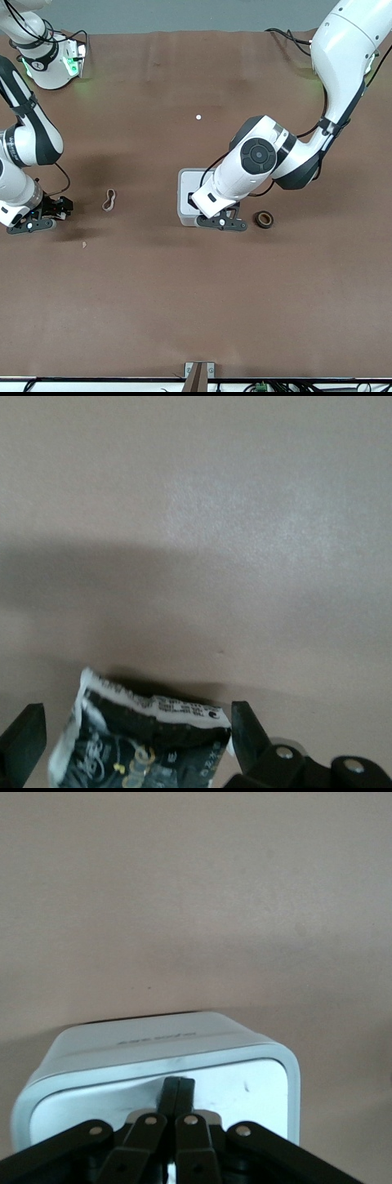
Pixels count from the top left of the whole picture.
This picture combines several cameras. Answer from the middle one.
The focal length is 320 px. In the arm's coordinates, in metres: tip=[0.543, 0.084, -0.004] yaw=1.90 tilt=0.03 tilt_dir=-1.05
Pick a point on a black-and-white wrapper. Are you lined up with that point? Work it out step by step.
Black-and-white wrapper: at (142, 740)
Going straight down, the gripper lands at: (138, 708)
Error right in the image ≈ 0.005 m
Error up in the image ≈ 0.002 m
Image right, in the arm's axes = (cos(yaw), sin(yaw)) = (cos(1.90), sin(1.90)) = (-0.323, 0.946)
Image up, in the arm's axes = (-sin(yaw), cos(yaw)) = (-0.946, -0.323)
Move = error right × image right + error up × image up = 0.005 × (-0.323, 0.946) + 0.002 × (-0.946, -0.323) = (-0.004, 0.004) m
New position = tip + move = (0.543, 0.084) + (-0.004, 0.004) = (0.539, 0.088) m
Length of the move = √((-0.004)² + 0.004²) = 0.006 m
Lined up (within 0.02 m)? 0.006 < 0.02, so yes
